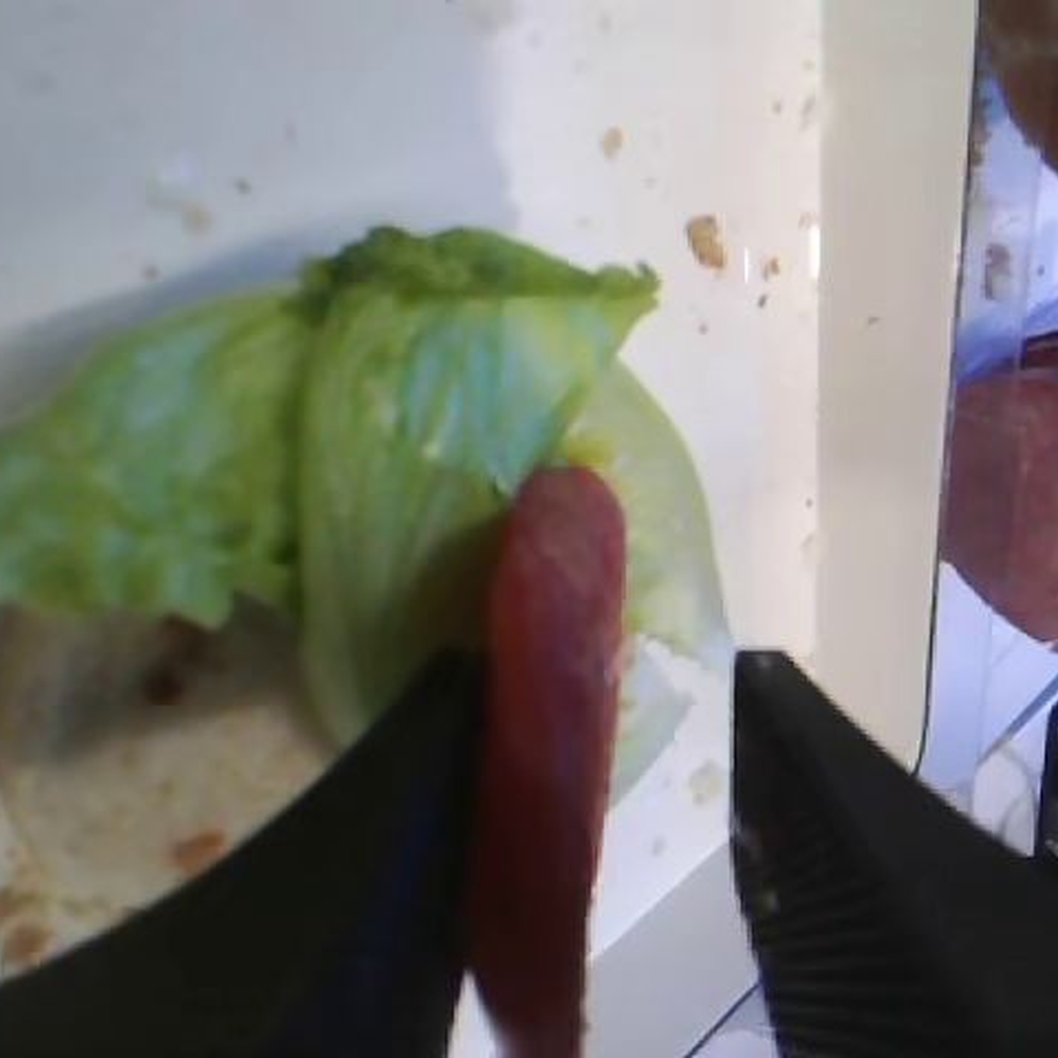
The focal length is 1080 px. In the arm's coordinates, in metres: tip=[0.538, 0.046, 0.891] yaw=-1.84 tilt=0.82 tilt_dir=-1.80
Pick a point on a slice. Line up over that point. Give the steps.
Slice: at (543, 748)
Spot straight below the gripper: (362, 598)
Gap right in the picture ≈ -0.017 m (as if seen from straight overhead; perspective puts the point's pixel right of the landing spot)
Gap up in the picture ≈ 0.008 m (as if seen from straight overhead; perspective puts the point's pixel below the landing spot)
Picture right, in the arm's axes = (cos(yaw), sin(yaw)) = (cos(-1.84), sin(-1.84)) = (-0.266, -0.964)
Picture up, in the arm's axes = (-sin(yaw), cos(yaw)) = (0.964, -0.266)
Move = gap right · picture right + gap up · picture up = -0.017 · (-0.266, -0.964) + 0.008 · (0.964, -0.266) = (0.012, 0.014) m
Target = tip + move = (0.538, 0.046) + (0.012, 0.014) = (0.550, 0.060) m
Distance to move = √(0.012² + 0.014²) = 0.018 m
Lined up before moving (within 0.02 m)? 0.018 < 0.02, so yes
